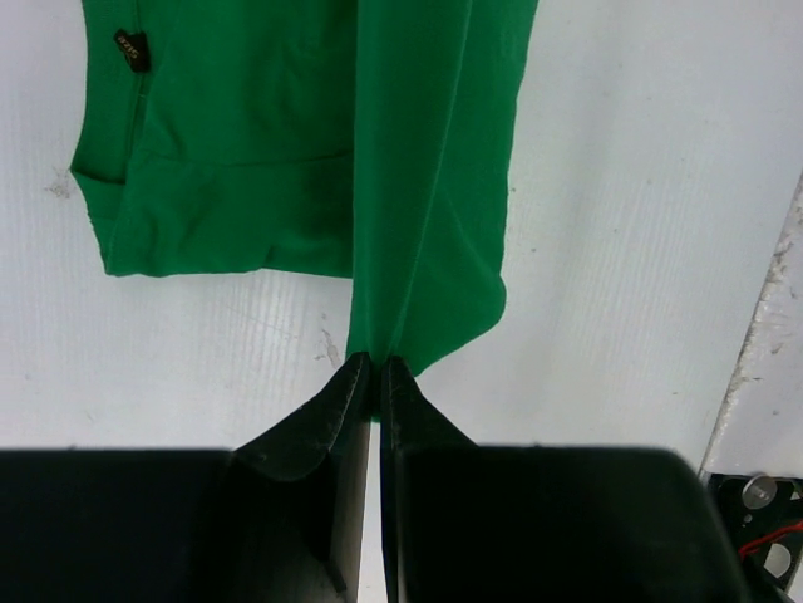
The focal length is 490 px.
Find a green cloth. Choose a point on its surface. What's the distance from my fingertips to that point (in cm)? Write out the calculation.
Where the fingertips would meet: pixel (377, 365), depth ≈ 14.9 cm
Green cloth: pixel (316, 137), depth ≈ 26.2 cm
Ahead = object depth − fingertip depth = 26.2 − 14.9 = 11.3 cm
Right of the fingertips ≈ -3.7 cm
Down from the fingertips ≈ -10.9 cm
Total distance = √(ahead² + right² + down²) = √(11.3² + (-3.7)² + (-10.9)²) = 16.1 cm
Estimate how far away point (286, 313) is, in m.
0.291
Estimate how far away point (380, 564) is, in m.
0.346
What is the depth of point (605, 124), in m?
0.288
